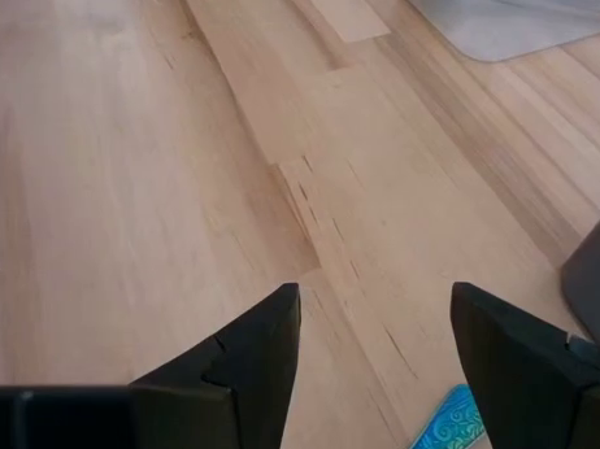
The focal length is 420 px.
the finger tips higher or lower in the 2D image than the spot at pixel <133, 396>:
higher
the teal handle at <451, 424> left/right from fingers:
right 3 cm
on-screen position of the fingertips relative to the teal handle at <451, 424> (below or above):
above
